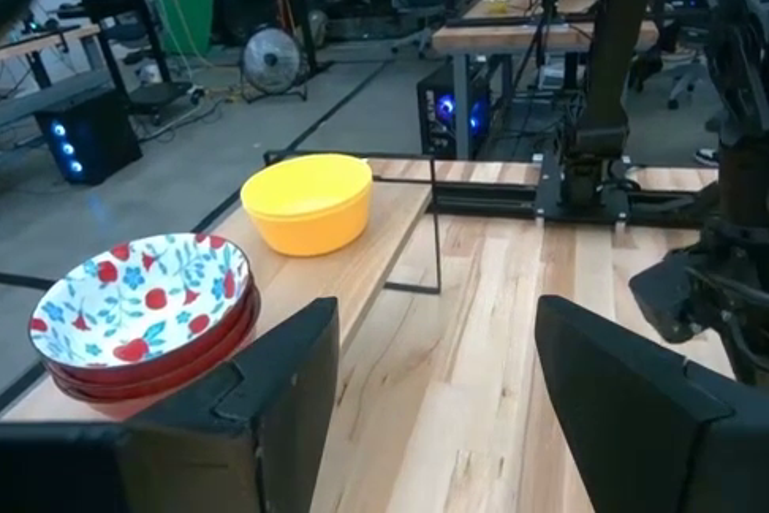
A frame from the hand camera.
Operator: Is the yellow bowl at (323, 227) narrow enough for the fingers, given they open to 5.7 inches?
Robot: Yes.
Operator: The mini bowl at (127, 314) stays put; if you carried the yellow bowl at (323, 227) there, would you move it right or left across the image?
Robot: left
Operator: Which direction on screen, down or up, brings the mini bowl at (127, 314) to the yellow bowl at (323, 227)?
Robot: up
